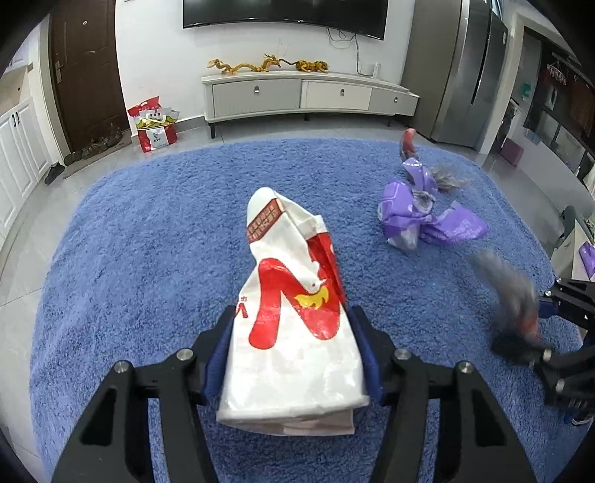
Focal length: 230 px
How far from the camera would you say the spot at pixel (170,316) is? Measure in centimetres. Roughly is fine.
12 centimetres
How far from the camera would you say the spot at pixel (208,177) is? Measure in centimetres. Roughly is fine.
20 centimetres
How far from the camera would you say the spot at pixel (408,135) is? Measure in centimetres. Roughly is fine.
19 centimetres
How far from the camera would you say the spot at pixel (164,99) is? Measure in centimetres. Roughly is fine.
114 centimetres
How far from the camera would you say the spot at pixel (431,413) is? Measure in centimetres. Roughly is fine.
9 centimetres
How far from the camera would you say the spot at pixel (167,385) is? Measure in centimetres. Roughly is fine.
6 centimetres
